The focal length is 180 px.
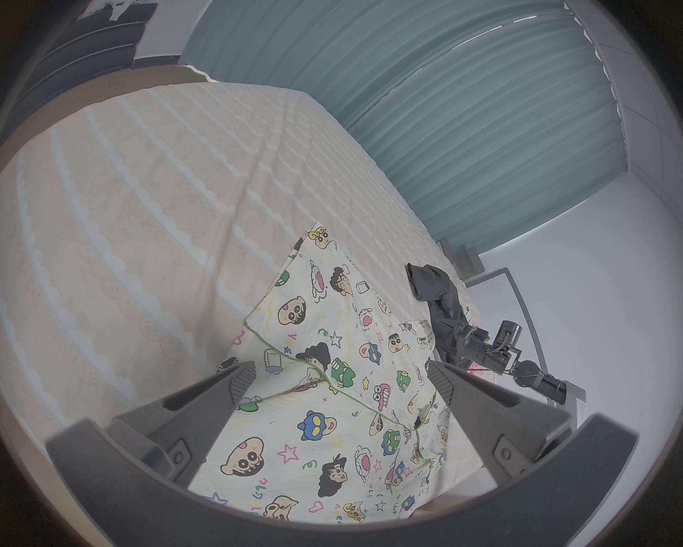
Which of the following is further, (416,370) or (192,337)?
(416,370)

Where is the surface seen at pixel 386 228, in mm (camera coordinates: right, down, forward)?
(165, -165, 648)

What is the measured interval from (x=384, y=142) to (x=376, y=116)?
0.637 ft

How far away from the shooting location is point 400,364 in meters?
0.362

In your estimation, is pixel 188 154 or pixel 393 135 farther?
pixel 393 135

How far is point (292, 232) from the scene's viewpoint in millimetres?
304

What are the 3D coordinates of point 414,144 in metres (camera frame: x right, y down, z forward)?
(0.522, -0.912, 1.084)

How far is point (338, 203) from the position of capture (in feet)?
1.529

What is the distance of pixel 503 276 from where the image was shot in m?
1.299

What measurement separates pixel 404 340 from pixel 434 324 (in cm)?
26.6

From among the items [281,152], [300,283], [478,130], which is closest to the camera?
[300,283]

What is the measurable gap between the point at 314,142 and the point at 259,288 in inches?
21.70

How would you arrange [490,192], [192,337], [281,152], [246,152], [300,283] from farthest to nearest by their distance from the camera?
[490,192] → [281,152] → [246,152] → [300,283] → [192,337]

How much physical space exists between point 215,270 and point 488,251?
2.170 meters

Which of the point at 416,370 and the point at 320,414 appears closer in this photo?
the point at 320,414

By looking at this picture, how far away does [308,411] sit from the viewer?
19.1 cm

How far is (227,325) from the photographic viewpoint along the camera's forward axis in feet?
0.583

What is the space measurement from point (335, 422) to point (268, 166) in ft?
1.490

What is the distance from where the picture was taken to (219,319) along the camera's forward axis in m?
0.173

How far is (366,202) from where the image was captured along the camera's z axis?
0.614 metres

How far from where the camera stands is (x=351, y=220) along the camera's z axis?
1.580 feet

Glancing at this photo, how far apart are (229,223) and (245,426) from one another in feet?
0.788

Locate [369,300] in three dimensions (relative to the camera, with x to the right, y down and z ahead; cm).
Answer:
(5.9, 5.5, 37.7)
